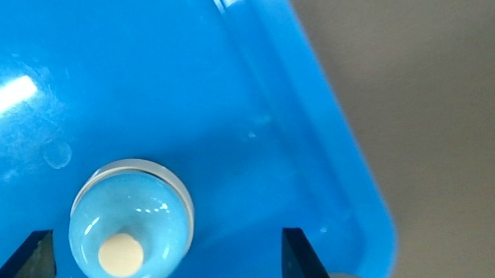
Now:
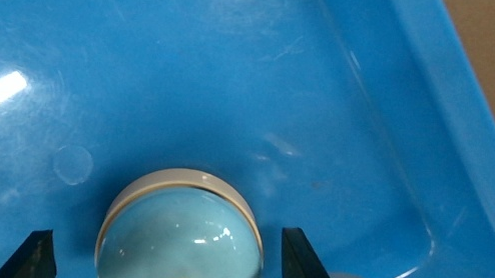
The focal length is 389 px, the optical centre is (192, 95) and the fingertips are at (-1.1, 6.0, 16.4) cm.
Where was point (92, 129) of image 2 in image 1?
[72, 128]
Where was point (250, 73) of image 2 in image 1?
[188, 89]
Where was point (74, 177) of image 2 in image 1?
[58, 163]
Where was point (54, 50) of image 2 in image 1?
[46, 70]
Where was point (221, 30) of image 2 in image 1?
[168, 57]
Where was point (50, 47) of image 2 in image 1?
[43, 68]
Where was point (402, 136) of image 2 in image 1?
[296, 139]
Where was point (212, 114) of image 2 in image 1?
[161, 119]
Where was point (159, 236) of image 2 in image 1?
[114, 204]
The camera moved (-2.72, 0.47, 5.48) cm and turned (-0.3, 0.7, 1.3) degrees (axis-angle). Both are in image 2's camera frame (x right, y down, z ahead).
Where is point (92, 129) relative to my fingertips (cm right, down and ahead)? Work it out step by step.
Match in image 1: (72, 128)
Lens distortion: small
Corrected for the turn = (72, 128) rotated by (0.3, -0.7, -1.3) degrees = (68, 129)
Disparity in x = 68 - 92 = -24 px
Pixels from centre = 68 - 192 = -124 px
Depth = (focal length * move right - pixels from centre * move ahead) / disparity = (389 * (-2.72) - (-124) * 5.48) / (-24) = (-1058.08 - (-679.52)) / (-24) = -378.56 / (-24) = 15.8 cm
Right of the camera = (x - centre x) * depth / focal length = (92 - 192) * 15.8 / 389 = -4.1 cm
Down from the camera = (y - centre y) * depth / focal length = (129 - 95) * 15.8 / 389 = 1.4 cm
From the fingertips = (right, down, depth) - fingertips = (-4.1, 1.4, 15.8) - (-1.1, 6.0, 16.4) = (-3.0, -4.6, -0.6) cm
Would closing now pinch that exact spot? no
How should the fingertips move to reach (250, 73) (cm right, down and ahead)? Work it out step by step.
Match in image 1: (188, 89)
Lens distortion: small
Corrected for the turn = (188, 89) rotated by (0.3, -0.7, -1.3) degrees = (183, 87)
Disparity in x = 183 - 250 = -67 px
Pixels from centre = 183 - 192 = -9 px
Depth = (focal length * move right - pixels from centre * move ahead) / disparity = (389 * (-2.72) - (-9) * 5.48) / (-67) = (-1058.08 - (-49.32)) / (-67) = -1008.76 / (-67) = 15.1 cm
Right of the camera = (x - centre x) * depth / focal length = (250 - 192) * 15.1 / 389 = 2.3 cm
Down from the camera = (y - centre y) * depth / focal length = (73 - 95) * 15.1 / 389 = -0.9 cm
From the fingertips = (right, down, depth) - fingertips = (2.3, -0.9, 15.1) - (-1.1, 6.0, 16.4) = (3.4, -6.9, -1.3) cm
Would closing now pinch that exact spot? no
